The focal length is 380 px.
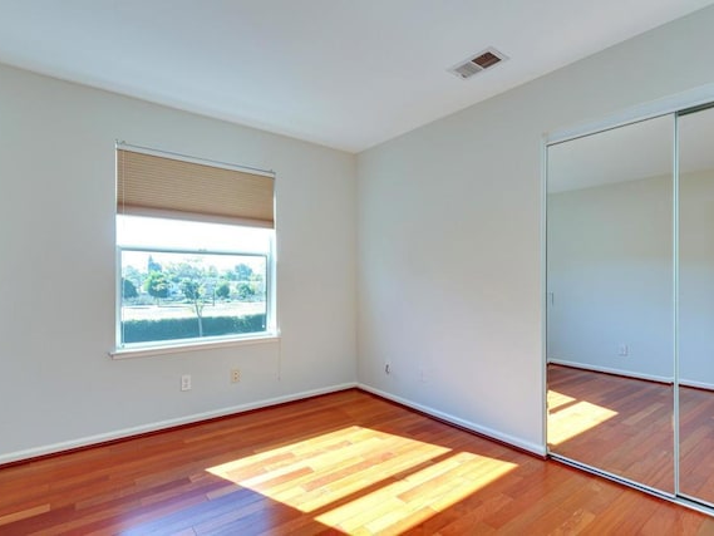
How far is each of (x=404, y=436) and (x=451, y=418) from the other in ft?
1.65

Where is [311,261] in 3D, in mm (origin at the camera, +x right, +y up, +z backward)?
(-483, 66, -4023)

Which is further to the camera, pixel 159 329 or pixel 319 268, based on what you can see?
pixel 319 268

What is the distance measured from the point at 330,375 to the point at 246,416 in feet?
3.38

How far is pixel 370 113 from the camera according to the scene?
335 cm

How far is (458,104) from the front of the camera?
3190 mm

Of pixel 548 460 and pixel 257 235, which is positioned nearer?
pixel 548 460

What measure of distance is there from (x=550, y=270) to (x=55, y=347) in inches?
141

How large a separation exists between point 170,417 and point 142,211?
1.72 meters

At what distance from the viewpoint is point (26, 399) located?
2540 mm

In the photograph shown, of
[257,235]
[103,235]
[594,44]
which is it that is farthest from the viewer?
[257,235]

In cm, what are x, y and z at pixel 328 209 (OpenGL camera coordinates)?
(-32, 64, -417)

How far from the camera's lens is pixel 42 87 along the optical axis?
2.62m

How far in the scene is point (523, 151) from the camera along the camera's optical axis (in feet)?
9.39

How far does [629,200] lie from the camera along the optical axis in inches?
100

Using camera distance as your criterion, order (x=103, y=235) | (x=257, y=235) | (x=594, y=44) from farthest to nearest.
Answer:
(x=257, y=235) > (x=103, y=235) > (x=594, y=44)

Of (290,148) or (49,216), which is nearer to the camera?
(49,216)

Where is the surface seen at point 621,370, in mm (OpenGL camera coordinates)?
(1775, -692, -2638)

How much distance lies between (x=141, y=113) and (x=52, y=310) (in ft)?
5.42

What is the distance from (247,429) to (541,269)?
2617 millimetres

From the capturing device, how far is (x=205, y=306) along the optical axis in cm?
340

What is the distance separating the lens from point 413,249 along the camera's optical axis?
3.72m

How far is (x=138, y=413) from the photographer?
2.98 m
